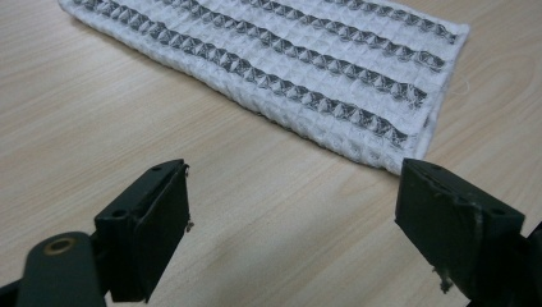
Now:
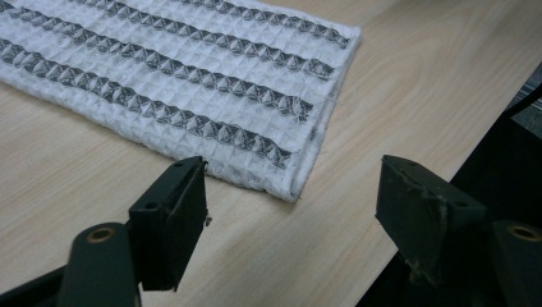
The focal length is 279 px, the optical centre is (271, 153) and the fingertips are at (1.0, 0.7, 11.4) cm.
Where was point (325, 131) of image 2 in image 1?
[437, 119]
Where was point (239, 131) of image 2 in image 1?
[356, 109]
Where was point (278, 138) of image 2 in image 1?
[393, 121]
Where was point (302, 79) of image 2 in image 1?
[414, 69]
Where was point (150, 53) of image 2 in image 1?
[262, 31]
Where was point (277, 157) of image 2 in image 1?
[393, 138]
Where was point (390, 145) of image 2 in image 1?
[505, 141]
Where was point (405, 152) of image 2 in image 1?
[521, 150]
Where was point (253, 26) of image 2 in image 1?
[359, 15]
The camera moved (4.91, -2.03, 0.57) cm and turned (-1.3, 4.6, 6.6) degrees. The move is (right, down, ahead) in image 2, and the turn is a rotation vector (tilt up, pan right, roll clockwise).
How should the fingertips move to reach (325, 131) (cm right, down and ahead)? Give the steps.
In image 1: (437, 119)
Lens distortion: small
Corrected for the turn = (437, 119) rotated by (1.3, -4.6, -6.6) degrees = (404, 97)
Disparity in x = 404 − 325 = 79 px
Pixels from centre = 404 − 271 = 133 px
Depth = (focal length × move right − pixels from centre × move ahead) ÷ disparity = (279 × 4.91 − 133 × 0.57) ÷ 79 = (1369.89 − 75.81) ÷ 79 = 1294.08 ÷ 79 = 16.4 cm
Right of the camera = (x − centre x) × depth ÷ focal length = (325 − 271) × 16.4 ÷ 279 = 3.2 cm
Down from the camera = (y − centre y) × depth ÷ focal length = (131 − 153) × 16.4 ÷ 279 = -1.3 cm
Offset = (right, down, depth) − fingertips = (3.2, -1.3, 16.4) − (1.0, 0.7, 11.4) = (2.2, -2.0, 5.0) cm
Between the fingers? no
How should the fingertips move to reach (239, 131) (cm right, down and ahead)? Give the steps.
In image 1: (356, 109)
Lens distortion: small
Corrected for the turn = (356, 109) rotated by (1.3, -4.6, -6.6) degrees = (327, 95)
Disparity in x = 327 − 239 = 88 px
Pixels from centre = 327 − 271 = 56 px
Depth = (focal length × move right − pixels from centre × move ahead) ÷ disparity = (279 × 4.91 − 56 × 0.57) ÷ 88 = (1369.89 − 31.92) ÷ 88 = 1337.97 ÷ 88 = 15.2 cm
Right of the camera = (x − centre x) × depth ÷ focal length = (239 − 271) × 15.2 ÷ 279 = -1.7 cm
Down from the camera = (y − centre y) × depth ÷ focal length = (131 − 153) × 15.2 ÷ 279 = -1.2 cm
Offset = (right, down, depth) − fingertips = (-1.7, -1.2, 15.2) − (1.0, 0.7, 11.4) = (-2.7, -1.9, 3.8) cm
Between the fingers? no
